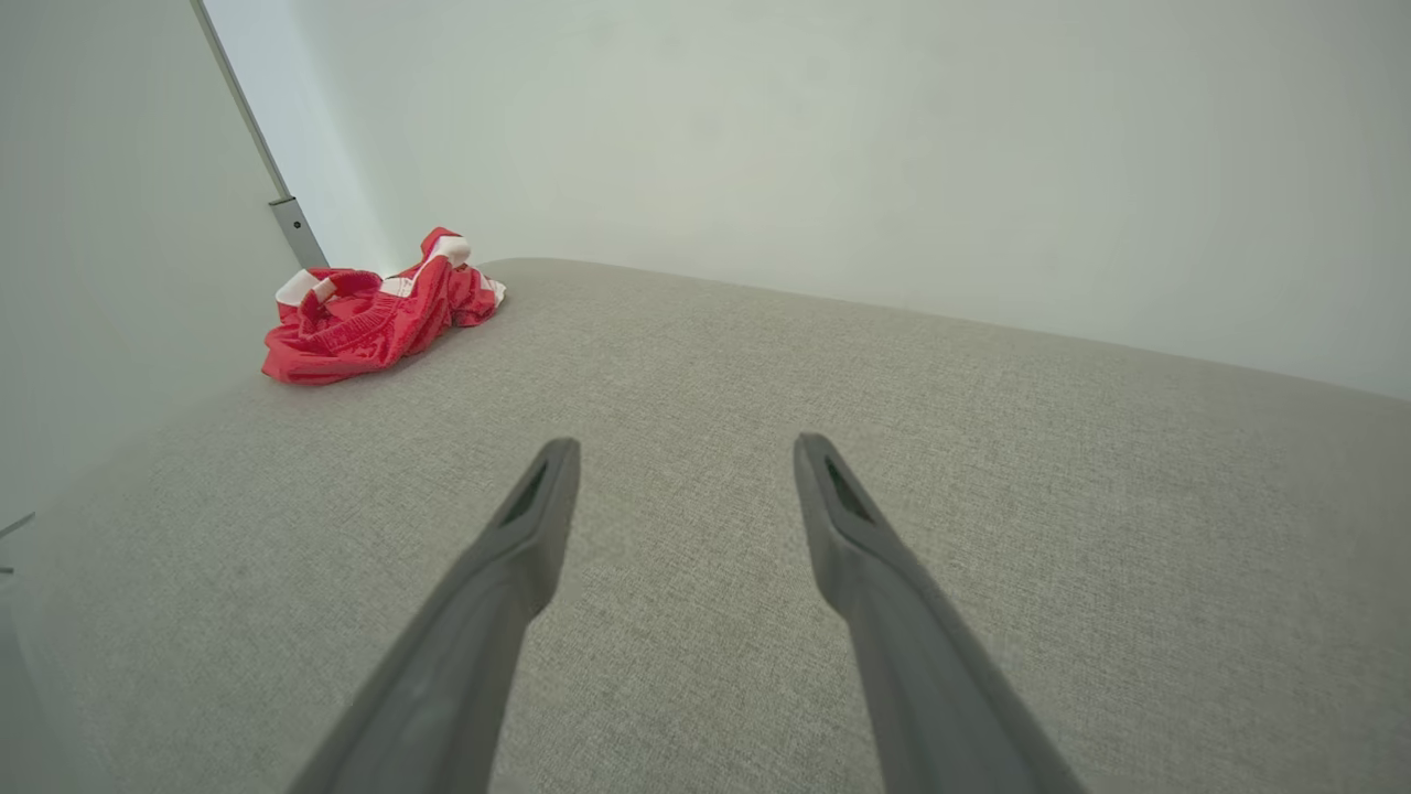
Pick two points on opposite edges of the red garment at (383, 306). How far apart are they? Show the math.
Physical size ≈ 16.6 cm
Opposite edges: (267, 343), (482, 276)
Size in pixels = √((482 - 267)² + (343 - 276)²) = 225 px
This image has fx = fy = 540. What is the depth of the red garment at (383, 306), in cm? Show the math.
Distance from the camera = focal length · physical size / size in pixels = 540 · 16.6 / 225 = 39.8 cm
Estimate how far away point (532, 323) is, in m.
0.422
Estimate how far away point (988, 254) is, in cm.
50.2
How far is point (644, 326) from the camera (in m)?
0.395
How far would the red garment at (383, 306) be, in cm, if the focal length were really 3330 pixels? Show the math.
Distance from the camera = focal length · physical size / size in pixels = 3330 · 16.6 / 225 = 245.7 cm
